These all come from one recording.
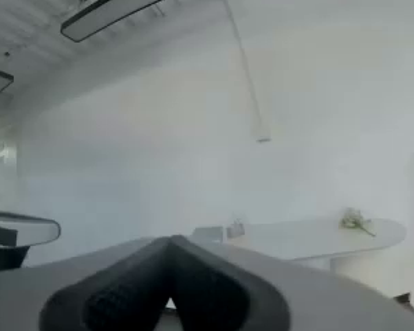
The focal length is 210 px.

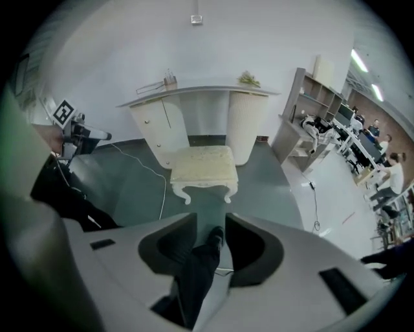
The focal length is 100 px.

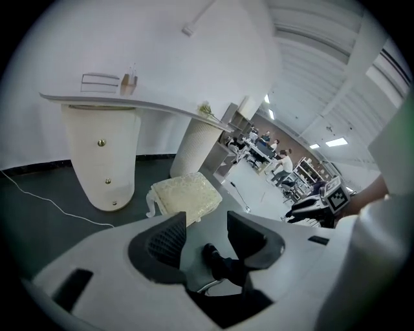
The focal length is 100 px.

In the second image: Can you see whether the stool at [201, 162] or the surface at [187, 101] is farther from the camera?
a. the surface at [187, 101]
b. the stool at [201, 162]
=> a. the surface at [187, 101]
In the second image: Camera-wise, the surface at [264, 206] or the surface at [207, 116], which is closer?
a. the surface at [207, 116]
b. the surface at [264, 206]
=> b. the surface at [264, 206]
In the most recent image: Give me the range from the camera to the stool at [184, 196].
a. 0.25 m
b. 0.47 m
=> b. 0.47 m
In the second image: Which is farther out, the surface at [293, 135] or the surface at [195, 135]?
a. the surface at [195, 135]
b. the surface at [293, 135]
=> a. the surface at [195, 135]
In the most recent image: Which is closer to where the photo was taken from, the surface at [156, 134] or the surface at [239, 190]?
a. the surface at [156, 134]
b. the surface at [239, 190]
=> a. the surface at [156, 134]
